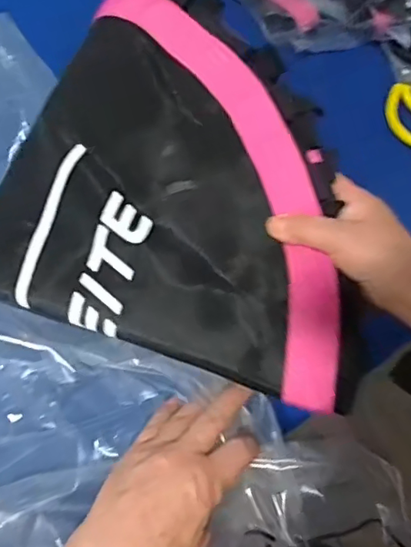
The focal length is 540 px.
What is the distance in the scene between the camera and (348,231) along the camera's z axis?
0.430 meters

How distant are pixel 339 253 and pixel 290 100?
0.465ft

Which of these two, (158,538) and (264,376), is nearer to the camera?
(158,538)

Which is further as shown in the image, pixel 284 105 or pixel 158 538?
pixel 284 105

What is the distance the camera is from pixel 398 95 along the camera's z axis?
666 mm

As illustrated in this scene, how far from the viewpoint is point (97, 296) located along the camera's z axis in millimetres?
462

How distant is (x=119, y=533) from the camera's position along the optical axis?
36.1 cm

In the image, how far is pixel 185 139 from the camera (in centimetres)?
48.8

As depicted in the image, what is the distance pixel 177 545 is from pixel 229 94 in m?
0.356

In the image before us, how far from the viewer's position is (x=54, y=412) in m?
0.467

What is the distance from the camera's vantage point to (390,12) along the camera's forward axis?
0.652 meters

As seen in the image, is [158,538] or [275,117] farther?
[275,117]

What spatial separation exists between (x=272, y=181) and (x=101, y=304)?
18.0cm

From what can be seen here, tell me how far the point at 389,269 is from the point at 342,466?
0.567ft

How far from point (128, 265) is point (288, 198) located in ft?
0.482

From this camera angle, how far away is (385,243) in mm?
419

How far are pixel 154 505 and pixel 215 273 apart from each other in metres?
0.185

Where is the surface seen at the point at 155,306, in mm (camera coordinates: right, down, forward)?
(-44, 27, 461)

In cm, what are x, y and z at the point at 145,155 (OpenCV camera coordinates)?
(-5.6, -11.0, 49.5)

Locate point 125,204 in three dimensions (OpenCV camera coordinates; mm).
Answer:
(-72, -63, 480)

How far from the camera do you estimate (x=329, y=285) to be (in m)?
0.443
